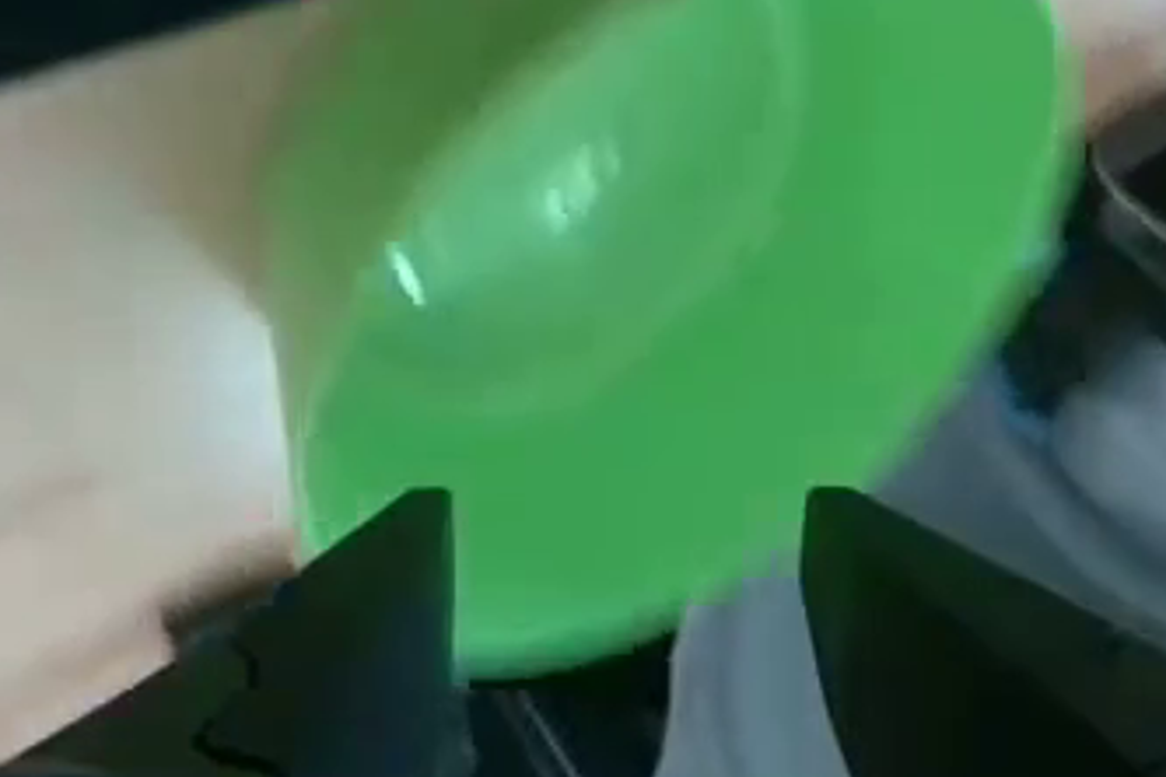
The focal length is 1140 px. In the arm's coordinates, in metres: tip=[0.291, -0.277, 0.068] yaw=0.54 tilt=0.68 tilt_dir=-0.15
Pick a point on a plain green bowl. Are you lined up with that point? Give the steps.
Plain green bowl: at (670, 180)
Spot straight below the gripper: (307, 160)
Error right in the picture ~ 0.064 m
Error up in the picture ~ -0.026 m
Picture right, in the arm's axes = (cos(yaw), sin(yaw)) = (cos(0.54), sin(0.54)) = (0.858, 0.514)
Picture up, in the arm's axes = (-sin(yaw), cos(yaw)) = (-0.514, 0.858)
Move = error right * picture right + error up * picture up = 0.064 * (0.858, 0.514) + (-0.026) * (-0.514, 0.858) = (0.068, 0.011) m
Goal = tip + move = (0.291, -0.277) + (0.068, 0.011) = (0.359, -0.266) m
Length of the move = sqrt(0.068**2 + 0.011**2) = 0.069 m
Lined up (within 0.02 m)? 0.069 >= 0.02, so no
